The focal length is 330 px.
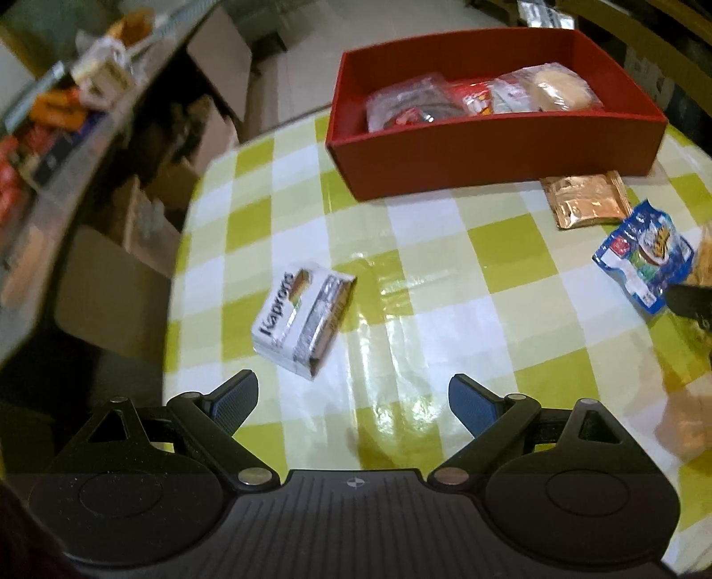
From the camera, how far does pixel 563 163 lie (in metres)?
0.21

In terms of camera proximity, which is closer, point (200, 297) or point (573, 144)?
point (573, 144)

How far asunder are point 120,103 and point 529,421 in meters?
0.65

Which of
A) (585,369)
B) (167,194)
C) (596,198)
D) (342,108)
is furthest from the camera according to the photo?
(167,194)

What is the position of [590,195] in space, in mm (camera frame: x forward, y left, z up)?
(202, -183, 82)

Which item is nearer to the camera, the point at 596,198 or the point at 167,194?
the point at 596,198

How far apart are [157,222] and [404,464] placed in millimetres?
430

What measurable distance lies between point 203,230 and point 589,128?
14.99 inches

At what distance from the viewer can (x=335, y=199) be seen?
28.9 cm

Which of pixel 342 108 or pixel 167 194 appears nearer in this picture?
pixel 342 108

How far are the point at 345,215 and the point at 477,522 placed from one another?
0.851 feet

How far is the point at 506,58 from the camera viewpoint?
271mm

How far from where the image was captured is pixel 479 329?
8.16 inches

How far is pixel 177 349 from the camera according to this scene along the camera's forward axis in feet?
0.93

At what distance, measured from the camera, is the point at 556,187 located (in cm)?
21.8

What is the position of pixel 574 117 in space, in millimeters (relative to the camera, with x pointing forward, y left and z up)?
(167, -152, 127)

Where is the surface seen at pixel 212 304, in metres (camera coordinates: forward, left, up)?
(0.289, 0.132, -0.003)

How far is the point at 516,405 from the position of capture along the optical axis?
90mm

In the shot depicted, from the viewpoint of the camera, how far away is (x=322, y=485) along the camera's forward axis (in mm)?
57

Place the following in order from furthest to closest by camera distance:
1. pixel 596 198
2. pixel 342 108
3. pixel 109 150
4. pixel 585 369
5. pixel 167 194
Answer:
pixel 167 194 > pixel 109 150 > pixel 342 108 > pixel 596 198 > pixel 585 369

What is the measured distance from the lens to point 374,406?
209mm

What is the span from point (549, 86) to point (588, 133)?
0.229ft

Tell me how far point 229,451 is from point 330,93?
1005mm
